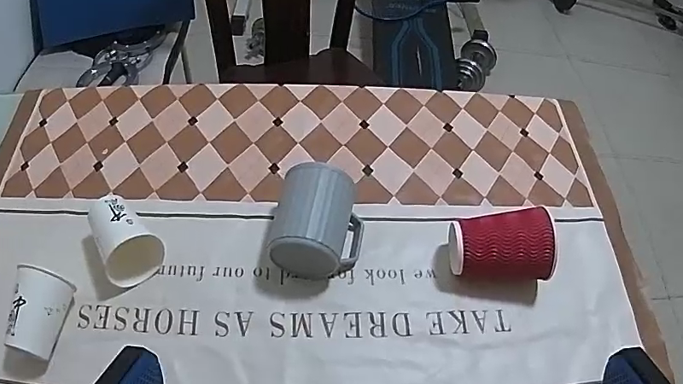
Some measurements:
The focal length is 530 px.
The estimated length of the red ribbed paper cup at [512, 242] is 114 mm.
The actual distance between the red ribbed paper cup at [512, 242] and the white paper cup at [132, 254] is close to 400 mm.
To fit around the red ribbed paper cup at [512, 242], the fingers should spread 72 mm.
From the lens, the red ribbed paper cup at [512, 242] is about 540 mm away.
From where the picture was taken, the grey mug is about 516 mm away.
